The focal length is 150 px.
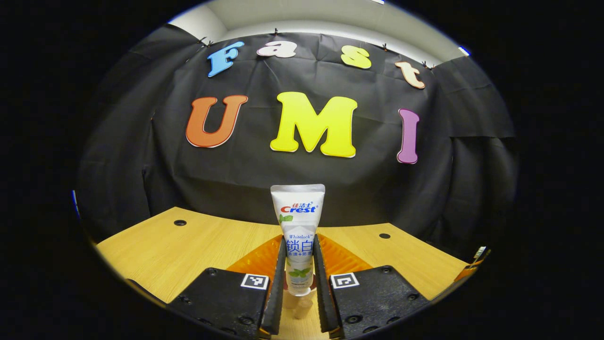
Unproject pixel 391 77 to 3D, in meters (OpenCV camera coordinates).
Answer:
(0.508, -0.614, 0.551)

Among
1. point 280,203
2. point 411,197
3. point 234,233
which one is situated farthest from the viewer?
point 411,197

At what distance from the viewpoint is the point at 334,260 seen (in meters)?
0.092

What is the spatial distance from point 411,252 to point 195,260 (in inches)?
24.52

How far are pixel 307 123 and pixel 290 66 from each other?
36.8 cm

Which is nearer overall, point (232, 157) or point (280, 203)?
point (280, 203)

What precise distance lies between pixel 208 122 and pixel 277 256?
0.658 metres

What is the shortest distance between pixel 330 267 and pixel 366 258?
36.3 centimetres

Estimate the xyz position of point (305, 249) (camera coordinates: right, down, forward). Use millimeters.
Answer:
(4, 76, 119)

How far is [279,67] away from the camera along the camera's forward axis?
1.768ft

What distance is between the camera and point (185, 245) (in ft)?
0.909

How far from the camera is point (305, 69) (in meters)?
0.542

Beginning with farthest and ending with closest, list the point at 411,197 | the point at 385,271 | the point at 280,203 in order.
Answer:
the point at 411,197, the point at 280,203, the point at 385,271

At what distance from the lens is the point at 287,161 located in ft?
1.791

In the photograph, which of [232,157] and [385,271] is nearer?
[385,271]

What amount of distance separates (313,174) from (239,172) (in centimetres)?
27.8

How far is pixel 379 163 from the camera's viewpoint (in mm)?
563

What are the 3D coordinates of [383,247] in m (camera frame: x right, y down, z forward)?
(0.275, 0.273, 0.388)

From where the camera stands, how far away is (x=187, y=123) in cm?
50.8

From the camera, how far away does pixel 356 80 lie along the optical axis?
21.84 inches

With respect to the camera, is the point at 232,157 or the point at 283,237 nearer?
the point at 283,237

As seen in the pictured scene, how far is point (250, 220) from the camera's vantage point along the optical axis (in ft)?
1.782

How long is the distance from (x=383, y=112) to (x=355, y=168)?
33.2 cm
